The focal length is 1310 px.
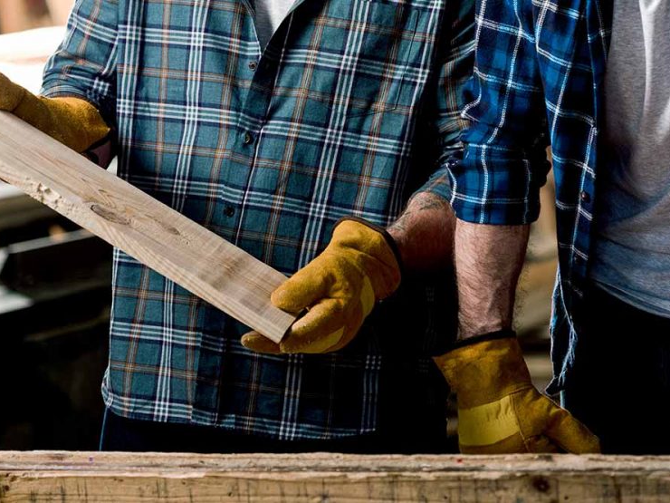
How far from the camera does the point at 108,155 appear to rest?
213 cm

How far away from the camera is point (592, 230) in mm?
1818

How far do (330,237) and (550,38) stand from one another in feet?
1.54

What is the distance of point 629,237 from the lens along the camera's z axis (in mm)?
1854

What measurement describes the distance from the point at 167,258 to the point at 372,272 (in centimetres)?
29

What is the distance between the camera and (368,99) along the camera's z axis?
6.47 ft

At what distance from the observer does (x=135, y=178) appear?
2.05m

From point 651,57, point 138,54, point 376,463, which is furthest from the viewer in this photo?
point 138,54

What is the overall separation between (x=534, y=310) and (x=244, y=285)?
17.1 ft

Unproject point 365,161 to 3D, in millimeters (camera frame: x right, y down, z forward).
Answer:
(45, -135, 1975)

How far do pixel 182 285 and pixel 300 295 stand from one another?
17 centimetres

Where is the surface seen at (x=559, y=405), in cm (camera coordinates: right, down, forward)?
(31, 21, 184)

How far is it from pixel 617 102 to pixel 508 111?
14 cm

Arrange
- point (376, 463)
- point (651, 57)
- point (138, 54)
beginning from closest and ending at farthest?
point (376, 463) < point (651, 57) < point (138, 54)

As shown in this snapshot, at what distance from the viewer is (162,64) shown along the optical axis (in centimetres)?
203

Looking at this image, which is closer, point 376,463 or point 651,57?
point 376,463

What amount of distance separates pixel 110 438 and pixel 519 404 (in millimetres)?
691

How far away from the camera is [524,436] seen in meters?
1.77

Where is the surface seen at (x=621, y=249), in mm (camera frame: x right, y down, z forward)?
(404, -3, 1869)

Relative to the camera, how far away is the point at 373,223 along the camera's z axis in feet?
6.36

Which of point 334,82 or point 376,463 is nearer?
point 376,463

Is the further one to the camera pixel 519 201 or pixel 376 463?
pixel 519 201

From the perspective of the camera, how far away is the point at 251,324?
69.6 inches
